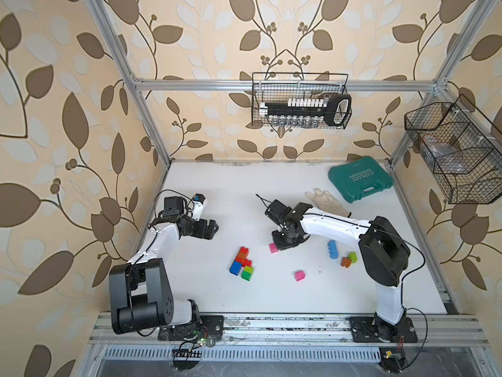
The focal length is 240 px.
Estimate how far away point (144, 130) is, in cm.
107.0
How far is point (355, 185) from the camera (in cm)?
107.6
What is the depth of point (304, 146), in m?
1.193
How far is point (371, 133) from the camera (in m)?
1.131
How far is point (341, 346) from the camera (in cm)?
73.0
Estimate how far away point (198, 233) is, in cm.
80.8
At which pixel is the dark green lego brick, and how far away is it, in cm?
(246, 275), 84.5 cm
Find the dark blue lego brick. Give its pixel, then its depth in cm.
(235, 268), 87.9 cm
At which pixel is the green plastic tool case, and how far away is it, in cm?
(355, 178), 109.0 cm
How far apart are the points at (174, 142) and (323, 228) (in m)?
0.900
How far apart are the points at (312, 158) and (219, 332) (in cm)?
88.1
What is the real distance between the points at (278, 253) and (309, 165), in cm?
50.2
